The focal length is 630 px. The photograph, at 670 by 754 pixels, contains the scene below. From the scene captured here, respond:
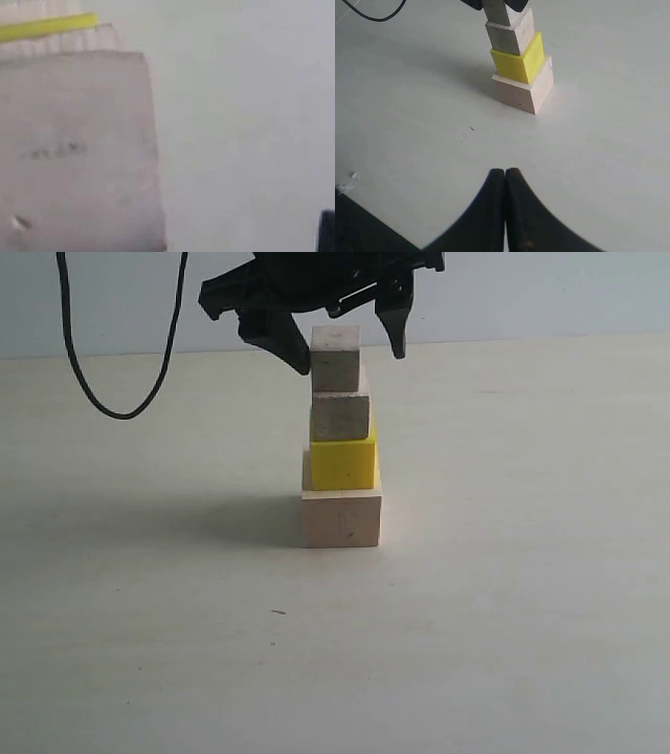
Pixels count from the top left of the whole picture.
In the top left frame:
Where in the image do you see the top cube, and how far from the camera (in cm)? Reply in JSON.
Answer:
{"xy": [49, 166], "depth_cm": 11.2}

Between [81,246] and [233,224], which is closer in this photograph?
[81,246]

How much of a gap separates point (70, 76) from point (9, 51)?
38 mm

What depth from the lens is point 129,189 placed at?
11.7cm

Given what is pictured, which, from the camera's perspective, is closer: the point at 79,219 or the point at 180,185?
the point at 79,219

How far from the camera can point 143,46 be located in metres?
0.348

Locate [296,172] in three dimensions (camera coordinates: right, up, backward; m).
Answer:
(0.077, -0.027, -0.388)

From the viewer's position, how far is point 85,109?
11.3 cm

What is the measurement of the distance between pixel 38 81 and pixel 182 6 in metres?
0.253

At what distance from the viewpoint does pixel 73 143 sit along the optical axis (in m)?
0.113

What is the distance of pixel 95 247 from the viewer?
11.6 centimetres

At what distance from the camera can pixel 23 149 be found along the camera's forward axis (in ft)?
0.361

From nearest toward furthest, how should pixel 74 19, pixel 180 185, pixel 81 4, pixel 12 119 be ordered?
pixel 12 119 → pixel 74 19 → pixel 81 4 → pixel 180 185

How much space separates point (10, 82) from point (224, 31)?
266 mm

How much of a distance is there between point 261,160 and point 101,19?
0.127m

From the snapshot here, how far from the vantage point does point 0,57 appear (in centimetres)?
14.2

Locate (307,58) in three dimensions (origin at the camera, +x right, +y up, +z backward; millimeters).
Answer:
(84, 41, -382)

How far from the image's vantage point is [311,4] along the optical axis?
0.379 meters
